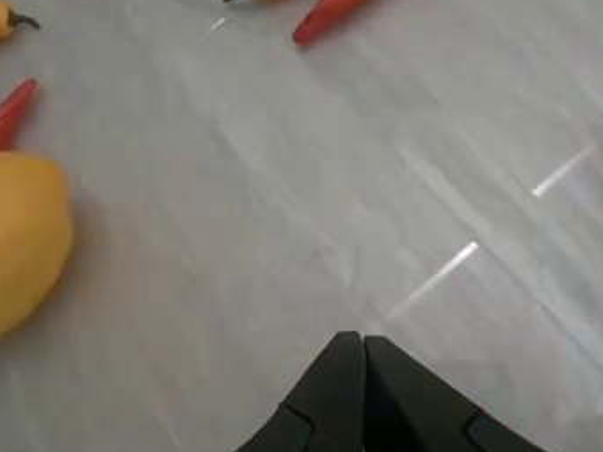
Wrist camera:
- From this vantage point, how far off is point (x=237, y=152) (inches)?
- That's 8.7 inches.
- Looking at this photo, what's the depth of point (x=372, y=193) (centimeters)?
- Maybe 20.3 centimeters.
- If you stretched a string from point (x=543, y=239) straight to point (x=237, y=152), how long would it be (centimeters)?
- Somewhere around 11.3 centimeters.
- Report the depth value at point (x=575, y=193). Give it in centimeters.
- Close to 18.5 centimeters.
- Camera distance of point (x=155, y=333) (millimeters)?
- About 208 millimeters from the camera.
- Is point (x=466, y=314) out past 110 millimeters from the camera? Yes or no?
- yes
